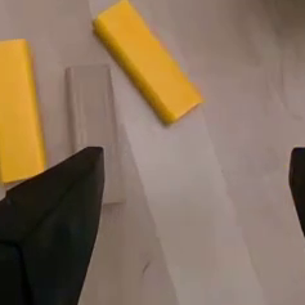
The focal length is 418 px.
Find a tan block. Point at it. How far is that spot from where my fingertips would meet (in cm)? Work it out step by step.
Where the fingertips would meet: at (202, 161), depth ≈ 10.9 cm
Tan block: at (92, 118), depth ≈ 22.8 cm
Forward = object depth - fingertip depth = 22.8 - 10.9 = 11.9 cm
Right of the fingertips ≈ -4.9 cm
Down from the fingertips ≈ -0.3 cm
Total distance = √(forward² + right² + down²) = √(11.9² + (-4.9)² + (-0.3)²) = 12.9 cm
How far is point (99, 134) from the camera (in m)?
0.227
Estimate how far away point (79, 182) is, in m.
0.082
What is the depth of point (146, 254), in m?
0.222
